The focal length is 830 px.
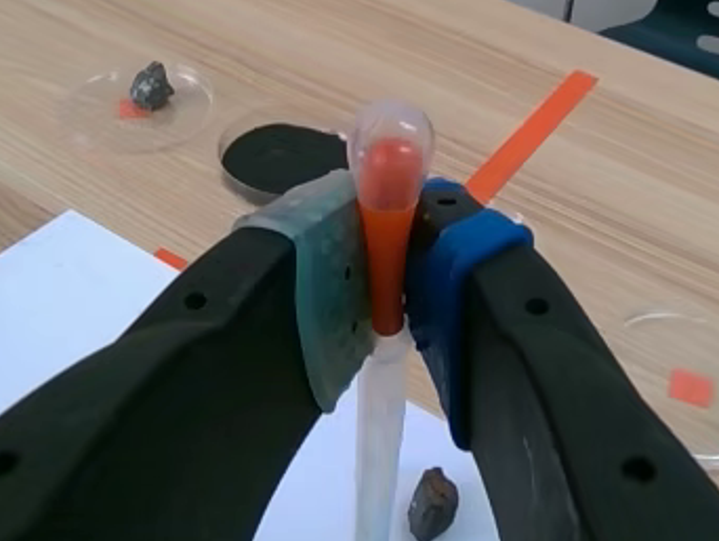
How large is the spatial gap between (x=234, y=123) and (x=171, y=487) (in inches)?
18.57

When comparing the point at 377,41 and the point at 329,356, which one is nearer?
the point at 329,356

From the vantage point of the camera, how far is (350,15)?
0.637 metres

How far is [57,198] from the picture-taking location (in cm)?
48.0

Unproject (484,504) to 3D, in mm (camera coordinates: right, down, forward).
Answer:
(54, 99, 356)

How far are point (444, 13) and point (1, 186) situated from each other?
13.80 inches

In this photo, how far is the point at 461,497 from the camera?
1.177 ft

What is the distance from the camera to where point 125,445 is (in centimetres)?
7.4

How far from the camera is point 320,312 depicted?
10.7 centimetres

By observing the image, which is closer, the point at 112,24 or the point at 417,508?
the point at 417,508

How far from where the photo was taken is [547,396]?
73 millimetres

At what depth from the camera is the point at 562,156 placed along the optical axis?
20.60 inches

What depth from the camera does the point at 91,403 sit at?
0.248 feet

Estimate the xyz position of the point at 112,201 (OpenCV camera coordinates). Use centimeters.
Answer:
(-13.7, -4.0, 48.2)

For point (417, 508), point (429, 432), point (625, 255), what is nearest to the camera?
point (417, 508)

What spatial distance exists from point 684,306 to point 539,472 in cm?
39.6

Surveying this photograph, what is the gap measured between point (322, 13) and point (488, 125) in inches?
7.10

